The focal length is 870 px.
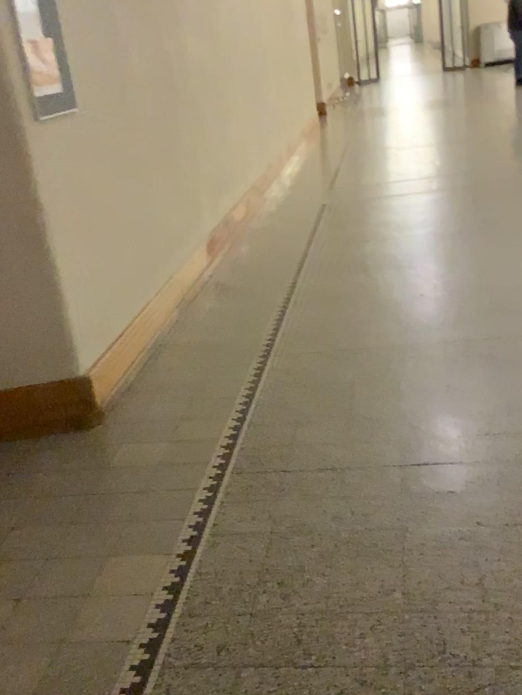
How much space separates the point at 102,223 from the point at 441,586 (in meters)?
2.53

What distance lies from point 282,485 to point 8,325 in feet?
4.45

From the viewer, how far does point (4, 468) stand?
3.33 metres

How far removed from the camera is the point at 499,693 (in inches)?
73.8

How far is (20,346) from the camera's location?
3.54 meters

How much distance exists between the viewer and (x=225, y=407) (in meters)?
3.61

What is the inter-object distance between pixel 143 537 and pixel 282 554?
0.47 meters

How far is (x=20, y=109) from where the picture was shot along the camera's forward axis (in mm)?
3270

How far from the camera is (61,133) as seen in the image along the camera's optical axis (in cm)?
369

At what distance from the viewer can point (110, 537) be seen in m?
2.73

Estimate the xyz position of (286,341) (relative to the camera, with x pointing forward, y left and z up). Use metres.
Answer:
(4.25, -0.12, 0.03)

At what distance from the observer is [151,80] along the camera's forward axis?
16.4ft

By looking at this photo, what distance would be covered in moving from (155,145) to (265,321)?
4.19 feet

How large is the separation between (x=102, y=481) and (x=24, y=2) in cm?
194

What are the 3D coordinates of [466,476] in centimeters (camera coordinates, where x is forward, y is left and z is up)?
(279, -66, -42)

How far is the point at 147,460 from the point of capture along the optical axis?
323cm

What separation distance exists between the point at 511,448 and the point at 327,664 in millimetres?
1193

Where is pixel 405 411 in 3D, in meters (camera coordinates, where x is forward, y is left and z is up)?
(3.32, -0.55, -0.25)
